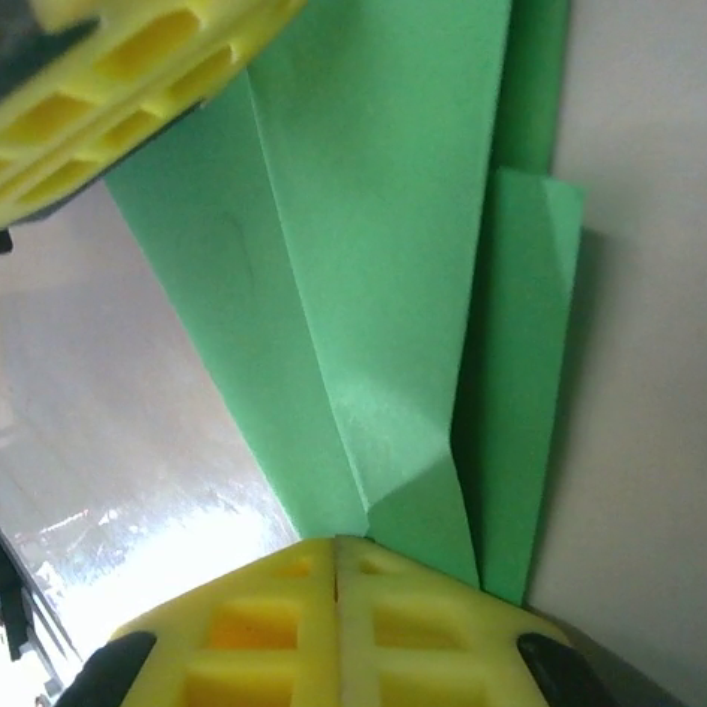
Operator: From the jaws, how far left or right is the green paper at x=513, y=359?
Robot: Best guess: 0.7 in to the right.
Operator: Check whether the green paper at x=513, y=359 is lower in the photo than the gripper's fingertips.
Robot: No.
